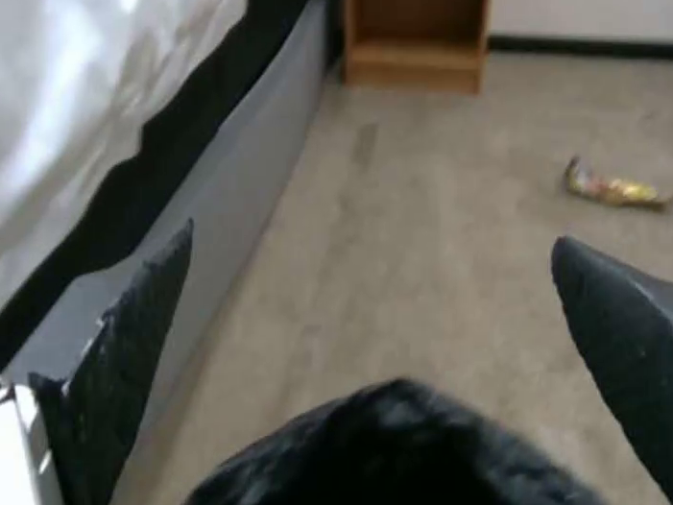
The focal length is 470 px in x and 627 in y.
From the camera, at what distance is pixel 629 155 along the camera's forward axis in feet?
3.606

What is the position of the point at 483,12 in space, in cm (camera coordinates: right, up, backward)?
(40.4, 49.4, -128.3)

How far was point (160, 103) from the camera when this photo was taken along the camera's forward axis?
494 mm

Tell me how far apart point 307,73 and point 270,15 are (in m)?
0.202

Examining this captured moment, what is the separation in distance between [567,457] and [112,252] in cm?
57.0

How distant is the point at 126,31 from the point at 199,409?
0.388m

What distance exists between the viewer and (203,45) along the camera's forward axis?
0.561 metres

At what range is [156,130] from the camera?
57.4 cm

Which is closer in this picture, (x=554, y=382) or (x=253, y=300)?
(x=554, y=382)

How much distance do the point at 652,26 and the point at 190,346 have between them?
1.604 meters

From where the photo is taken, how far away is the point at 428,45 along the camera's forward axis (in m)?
1.447

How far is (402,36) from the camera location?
1510 mm

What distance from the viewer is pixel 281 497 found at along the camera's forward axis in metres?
0.250

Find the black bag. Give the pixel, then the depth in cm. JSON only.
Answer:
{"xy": [404, 472], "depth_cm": 27.6}

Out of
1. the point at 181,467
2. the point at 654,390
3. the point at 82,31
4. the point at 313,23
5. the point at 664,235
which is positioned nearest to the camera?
the point at 654,390

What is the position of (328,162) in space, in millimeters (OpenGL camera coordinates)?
(-18, 157, -1098)

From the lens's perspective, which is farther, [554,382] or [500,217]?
[500,217]

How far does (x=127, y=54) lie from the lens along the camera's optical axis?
0.388m
